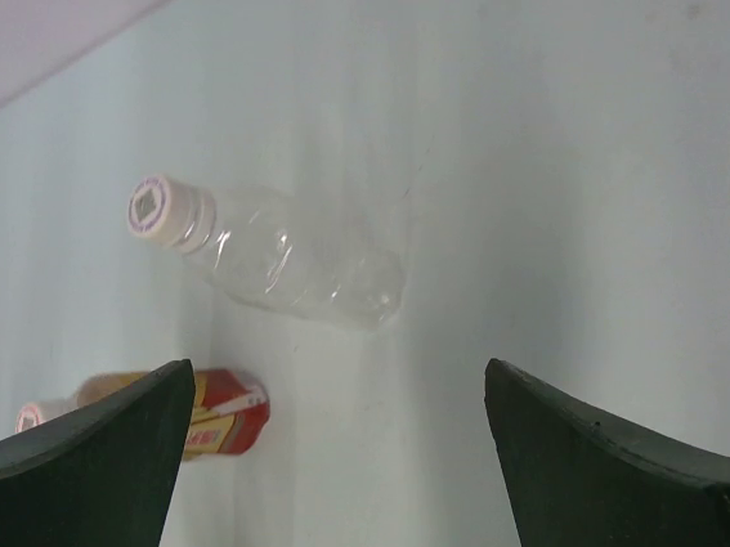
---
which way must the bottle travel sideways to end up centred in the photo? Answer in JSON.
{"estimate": "right"}
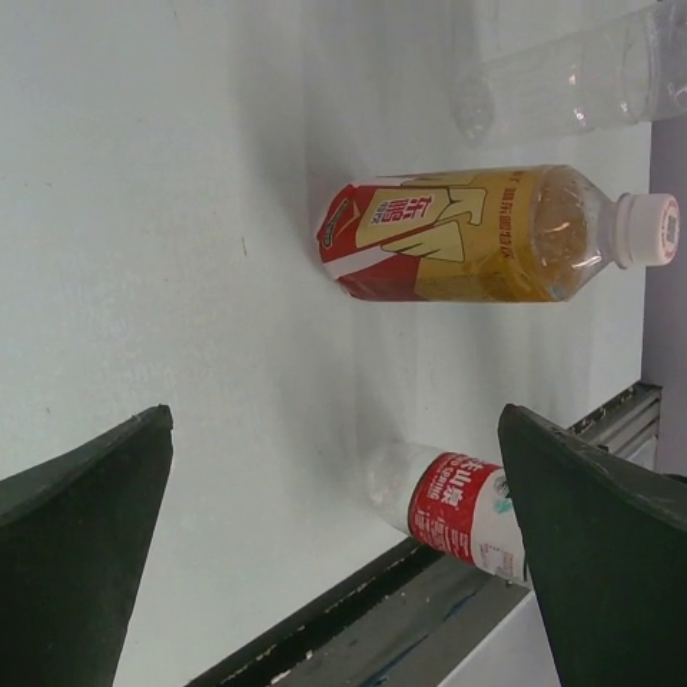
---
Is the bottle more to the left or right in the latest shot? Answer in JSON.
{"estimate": "right"}
